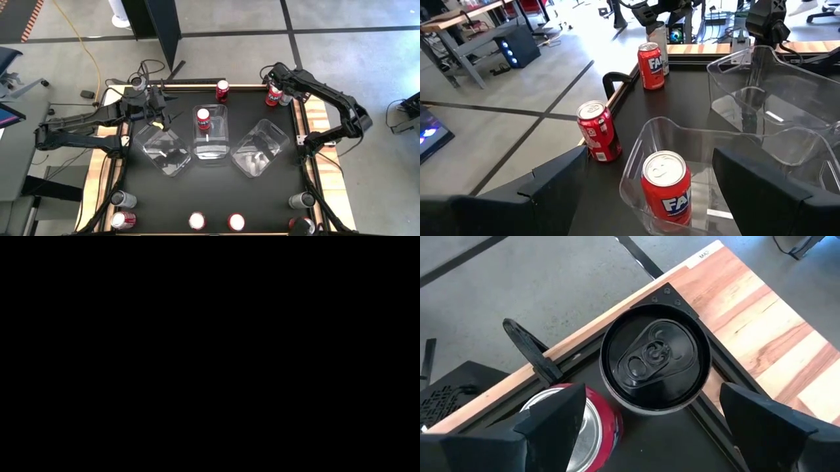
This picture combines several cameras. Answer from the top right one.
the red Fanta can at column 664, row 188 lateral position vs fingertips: Right: 1.1 inches
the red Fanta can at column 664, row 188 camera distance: 9.8 inches
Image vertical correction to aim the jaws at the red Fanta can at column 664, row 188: Down
